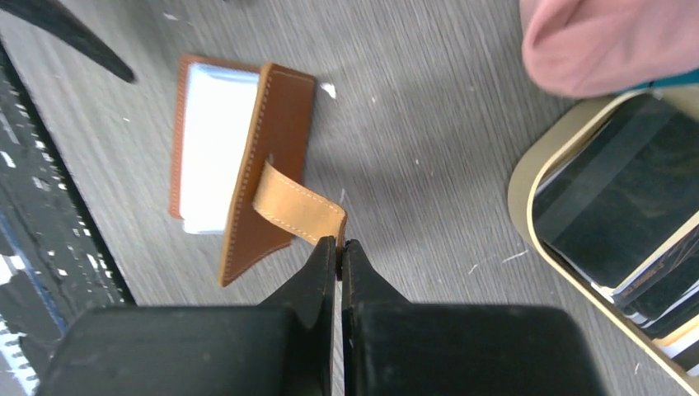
1. Quick check: the strap seen at [299, 210] wider than 2 inches?
No.
2. Looking at this picture, how long is the strap seen at [299, 210]?
~1.7 inches.
3. Find the distance between the beige tray seen at [569, 134] and the strap seen at [299, 210].
~5.2 inches.
4. In this picture, how far from the camera is the strap seen at [299, 210]?
~5.7 inches.
